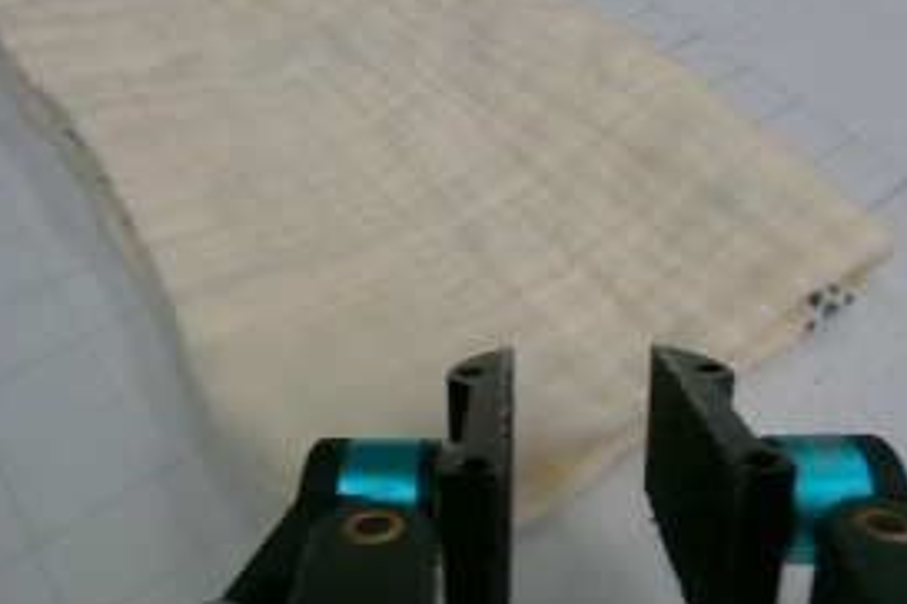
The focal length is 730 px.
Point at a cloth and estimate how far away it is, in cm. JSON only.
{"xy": [413, 177], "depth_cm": 18.3}
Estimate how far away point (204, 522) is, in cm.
13.3
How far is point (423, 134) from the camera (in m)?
0.19
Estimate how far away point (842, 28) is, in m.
0.23
